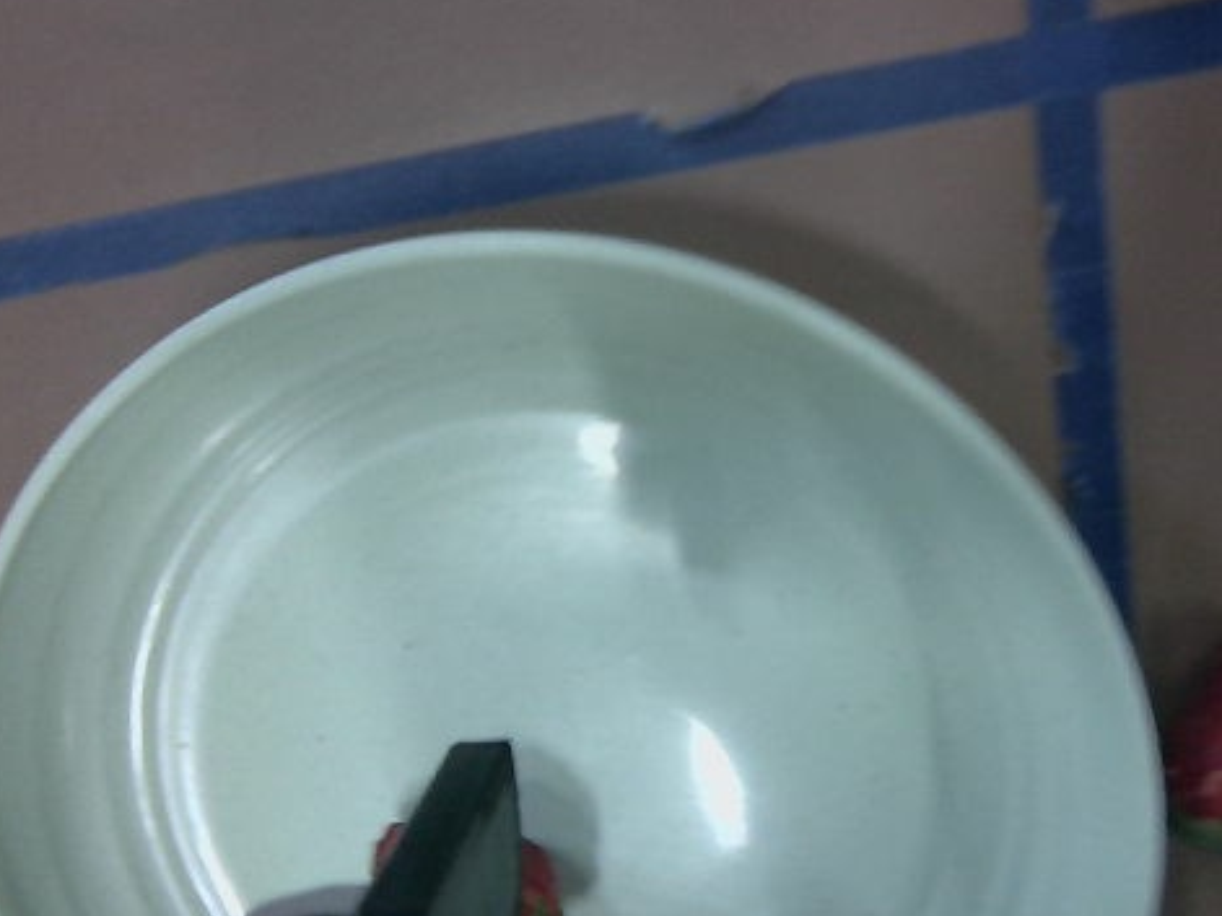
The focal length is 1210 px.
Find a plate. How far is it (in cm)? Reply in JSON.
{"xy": [592, 286], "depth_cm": 17.6}
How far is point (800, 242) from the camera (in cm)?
19.0
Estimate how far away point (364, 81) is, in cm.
18.9
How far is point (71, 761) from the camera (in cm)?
20.7
